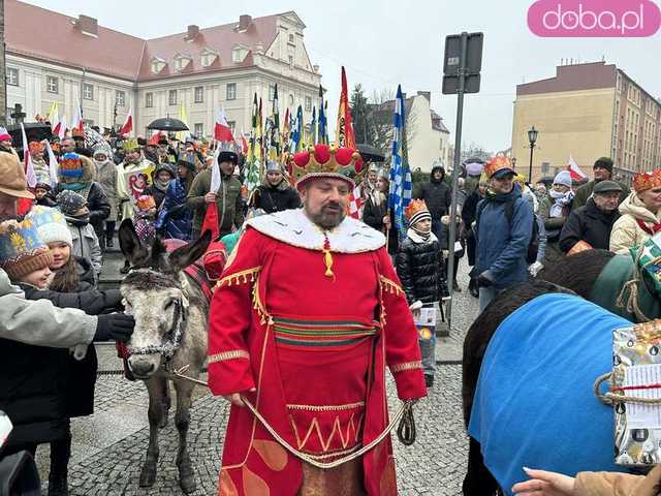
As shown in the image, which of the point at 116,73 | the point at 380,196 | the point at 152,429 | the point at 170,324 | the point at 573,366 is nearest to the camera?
the point at 573,366

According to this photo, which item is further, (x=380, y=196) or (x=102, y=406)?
(x=380, y=196)

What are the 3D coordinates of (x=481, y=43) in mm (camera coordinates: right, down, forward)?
(1797, -2422, 6793)

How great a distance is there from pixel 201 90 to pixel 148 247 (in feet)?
193

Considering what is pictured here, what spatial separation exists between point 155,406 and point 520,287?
2.47 m

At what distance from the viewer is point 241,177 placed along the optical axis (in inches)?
517

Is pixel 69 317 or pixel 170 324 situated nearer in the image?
pixel 69 317

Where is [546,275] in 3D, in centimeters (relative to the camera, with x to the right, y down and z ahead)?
(119, 15, 313)

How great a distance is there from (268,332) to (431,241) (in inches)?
131

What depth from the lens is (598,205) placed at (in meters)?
5.47

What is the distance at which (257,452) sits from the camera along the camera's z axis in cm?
247

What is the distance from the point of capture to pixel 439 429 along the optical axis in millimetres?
4500

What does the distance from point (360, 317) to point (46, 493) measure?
227 centimetres

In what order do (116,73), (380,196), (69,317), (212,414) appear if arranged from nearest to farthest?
(69,317) < (212,414) < (380,196) < (116,73)

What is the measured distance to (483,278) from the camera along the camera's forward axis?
5316 millimetres

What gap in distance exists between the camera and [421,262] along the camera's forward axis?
5465mm

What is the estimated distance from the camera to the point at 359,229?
2.81m

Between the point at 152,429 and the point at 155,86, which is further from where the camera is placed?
the point at 155,86

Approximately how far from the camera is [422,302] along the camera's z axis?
5441mm

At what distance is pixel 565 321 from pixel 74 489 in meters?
3.06

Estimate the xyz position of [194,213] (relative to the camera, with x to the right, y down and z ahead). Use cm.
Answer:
(-183, -47, 771)

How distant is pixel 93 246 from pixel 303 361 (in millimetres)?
3642

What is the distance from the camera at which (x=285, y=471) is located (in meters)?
2.45
